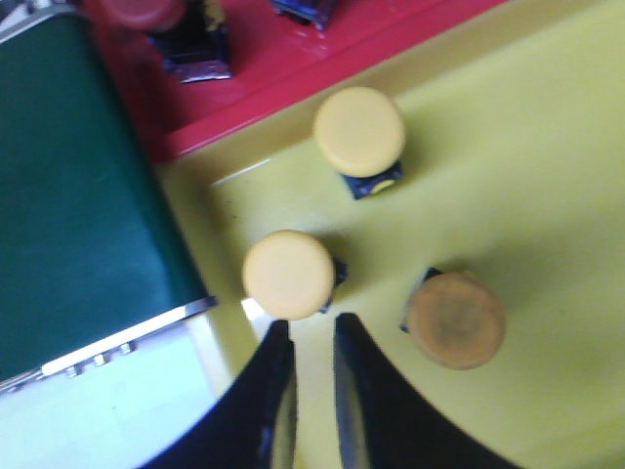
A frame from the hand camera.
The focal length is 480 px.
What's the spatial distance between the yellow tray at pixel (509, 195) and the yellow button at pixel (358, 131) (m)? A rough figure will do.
Just about 0.11 meters.
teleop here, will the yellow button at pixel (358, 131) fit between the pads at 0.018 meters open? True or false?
false
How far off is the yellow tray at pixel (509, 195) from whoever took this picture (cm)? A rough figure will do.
About 26 centimeters.
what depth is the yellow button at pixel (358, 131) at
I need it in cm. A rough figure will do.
About 20 centimeters.
